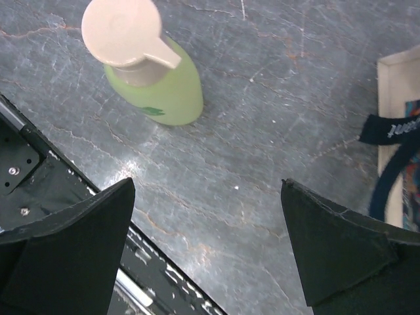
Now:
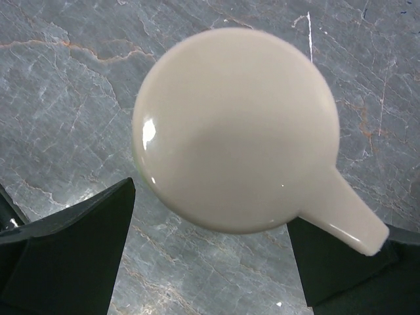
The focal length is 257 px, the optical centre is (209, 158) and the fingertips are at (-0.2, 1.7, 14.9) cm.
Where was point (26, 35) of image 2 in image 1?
[36, 25]
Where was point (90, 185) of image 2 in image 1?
[95, 122]
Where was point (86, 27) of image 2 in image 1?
[75, 12]
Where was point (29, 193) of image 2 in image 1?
[57, 133]
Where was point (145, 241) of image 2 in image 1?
[138, 155]
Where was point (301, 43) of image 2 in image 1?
out of view
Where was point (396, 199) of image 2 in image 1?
[319, 103]
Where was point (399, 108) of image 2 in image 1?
[317, 33]
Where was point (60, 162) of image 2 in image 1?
[74, 109]
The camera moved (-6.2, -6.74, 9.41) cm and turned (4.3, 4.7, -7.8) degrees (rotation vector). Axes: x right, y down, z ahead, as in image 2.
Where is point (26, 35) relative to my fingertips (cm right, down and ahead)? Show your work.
Match in image 1: (36, 25)
Lens distortion: small
Corrected for the turn = (36, 25) rotated by (-4.3, -4.7, 7.8) degrees = (31, 18)
Shift in y = 18 − 35 = -17 px
Pixels from centre = 18 − 158 = -140 px
Depth = (focal length × move down − pixels from centre × move ahead) / shift = (257 × (-6.74) − (-140) × 9.41) / (-17) = (-1732.18 − (-1317.4)) / (-17) = -414.78 / (-17) = 24.4 cm
Right of the camera ≈ -17.6 cm
Down from the camera ≈ -11.8 cm
From the fingertips = (right, down, depth) − fingertips = (-17.6, -11.8, 24.4) − (-0.2, 1.7, 14.9) = (-17.4, -13.5, 9.5) cm
Between the fingers? no
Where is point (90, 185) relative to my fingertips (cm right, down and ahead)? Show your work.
Match in image 1: (95, 122)
Lens distortion: small
Corrected for the turn = (95, 122) rotated by (-4.3, -4.7, 7.8) degrees = (75, 123)
Shift in y = 123 − 185 = -62 px
Pixels from centre = 123 − 158 = -35 px
Depth = (focal length × move down − pixels from centre × move ahead) / shift = (257 × (-6.74) − (-35) × 9.41) / (-62) = (-1732.18 − (-329.35)) / (-62) = -1402.83 / (-62) = 22.6 cm
Right of the camera = (x − centre x) × depth / focal length = (90 − 209) × 22.6 / 257 = -10.5 cm
Down from the camera = (y − centre y) × depth / focal length = (185 − 158) × 22.6 / 257 = 2.4 cm
From the fingertips = (right, down, depth) − fingertips = (-10.5, 2.4, 22.6) − (-0.2, 1.7, 14.9) = (-10.3, 0.7, 7.7) cm
Between the fingers? no
